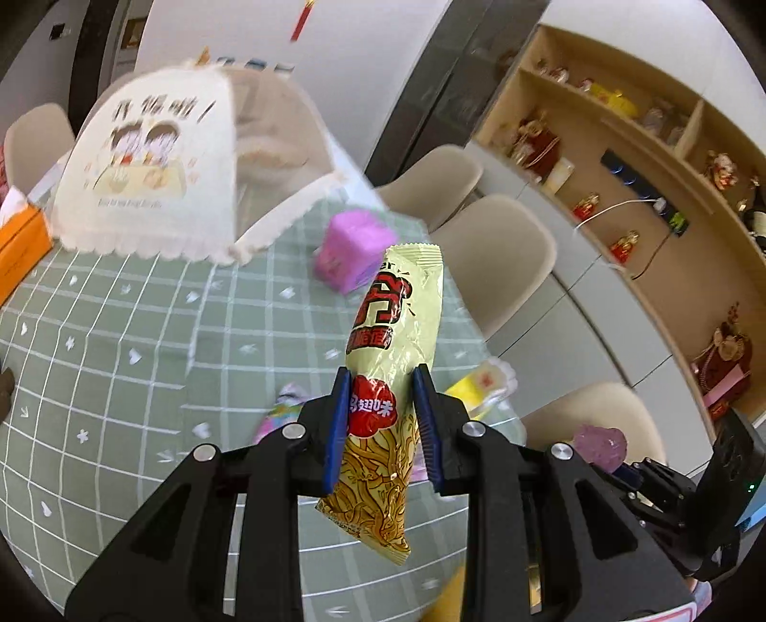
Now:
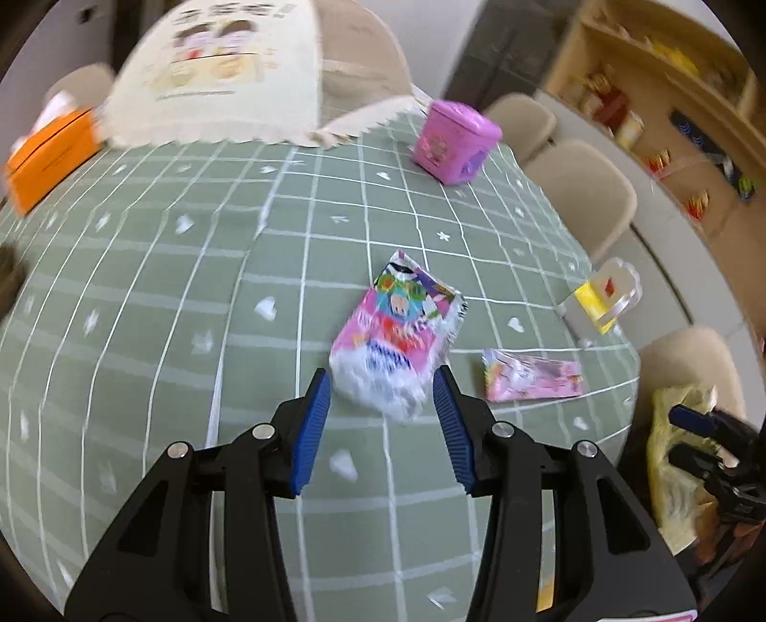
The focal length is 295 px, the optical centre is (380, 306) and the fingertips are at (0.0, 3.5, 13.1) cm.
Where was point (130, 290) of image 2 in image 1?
[106, 412]
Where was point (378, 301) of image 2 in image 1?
[275, 423]
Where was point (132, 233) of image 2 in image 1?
[96, 362]
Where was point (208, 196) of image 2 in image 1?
[149, 329]
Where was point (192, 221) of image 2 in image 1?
[140, 355]
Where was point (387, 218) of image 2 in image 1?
[286, 343]
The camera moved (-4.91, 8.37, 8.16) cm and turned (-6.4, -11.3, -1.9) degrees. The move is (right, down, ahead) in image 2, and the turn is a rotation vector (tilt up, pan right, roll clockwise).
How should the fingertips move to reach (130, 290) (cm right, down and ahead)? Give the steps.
Match in image 1: (106, 412)
Lens distortion: too large to triangulate
Estimated depth ~ 15.2 cm
Right of the camera ~ -17.6 cm
Down from the camera ~ -1.1 cm
From the fingertips = (right, down, depth) - fingertips = (-17.6, -1.1, 15.2) - (0.0, 3.5, 13.1) = (-17.6, -4.6, 2.1) cm
Between the fingers? no
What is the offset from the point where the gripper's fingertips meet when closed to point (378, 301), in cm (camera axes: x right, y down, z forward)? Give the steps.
Match in image 1: (275, 423)
Lens distortion: too large to triangulate
Estimated depth ~ 19.3 cm
Right of the camera = (x - centre x) * depth / focal length = (378 - 380) * 19.3 / 295 = -0.1 cm
Down from the camera = (y - centre y) * depth / focal length = (301 - 306) * 19.3 / 295 = -0.3 cm
From the fingertips = (right, down, depth) - fingertips = (-0.1, -0.3, 19.3) - (0.0, 3.5, 13.1) = (-0.1, -3.8, 6.2) cm
Between the fingers? no
